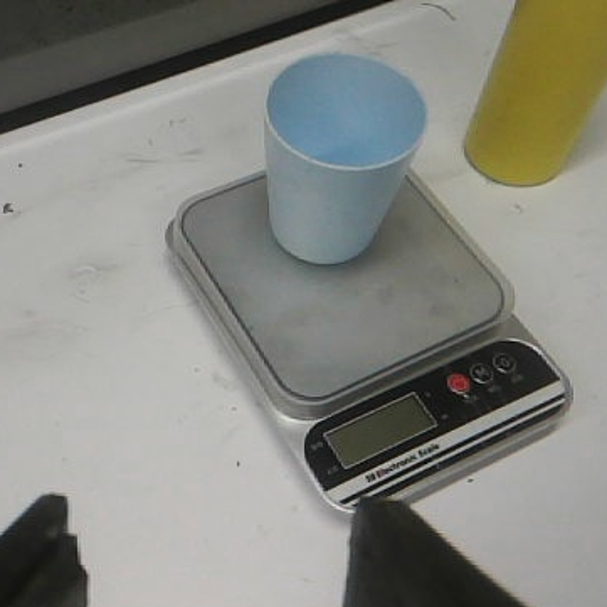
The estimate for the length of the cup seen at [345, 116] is 9.9 centimeters.
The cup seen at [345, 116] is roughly 6.7 centimeters across.
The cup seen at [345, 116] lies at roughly 41.7 centimeters from the camera.
